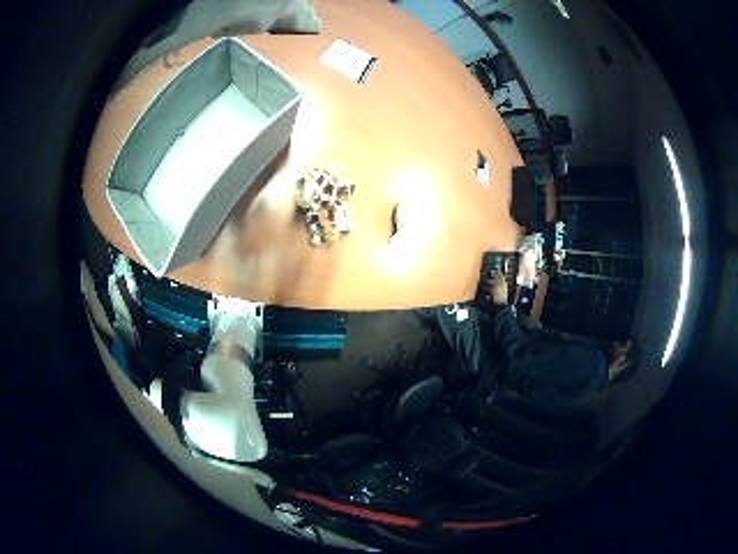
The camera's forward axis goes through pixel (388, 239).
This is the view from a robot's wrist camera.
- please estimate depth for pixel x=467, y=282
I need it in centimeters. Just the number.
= 78
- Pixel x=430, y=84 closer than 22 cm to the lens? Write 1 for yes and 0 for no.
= 0
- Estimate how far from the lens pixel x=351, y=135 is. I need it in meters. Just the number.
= 0.40
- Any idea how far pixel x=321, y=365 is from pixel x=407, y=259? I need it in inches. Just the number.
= 50
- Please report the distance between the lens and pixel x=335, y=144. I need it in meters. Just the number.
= 0.38
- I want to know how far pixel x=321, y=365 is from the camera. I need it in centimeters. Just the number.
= 111
